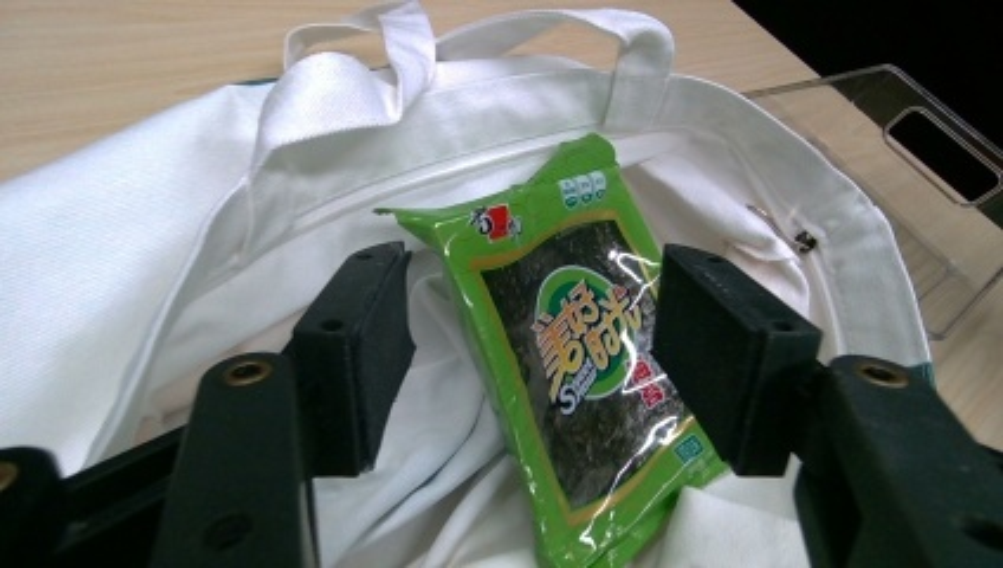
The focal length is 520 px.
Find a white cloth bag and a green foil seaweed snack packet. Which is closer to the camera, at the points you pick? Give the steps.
White cloth bag: at (178, 235), depth ≈ 14.6 cm
Green foil seaweed snack packet: at (547, 249), depth ≈ 19.0 cm
Depths: 14.6 < 19.0
Answer: white cloth bag
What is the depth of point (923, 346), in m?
0.183
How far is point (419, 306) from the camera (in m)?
0.210
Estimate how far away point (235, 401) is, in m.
0.066
